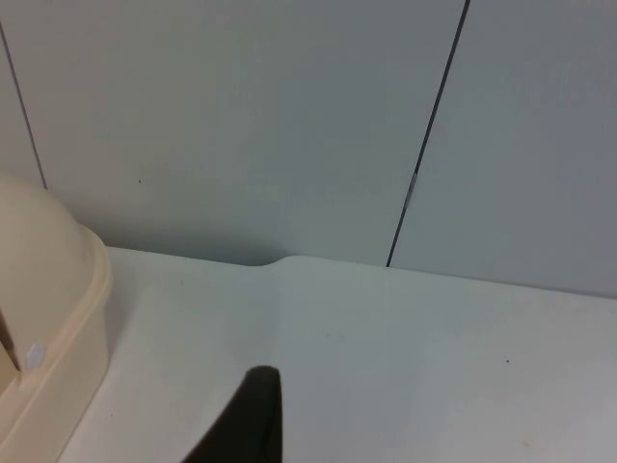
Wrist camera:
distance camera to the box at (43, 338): 0.413 m.
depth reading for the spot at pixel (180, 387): 0.562 m.
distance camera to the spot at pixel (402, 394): 0.580 m.
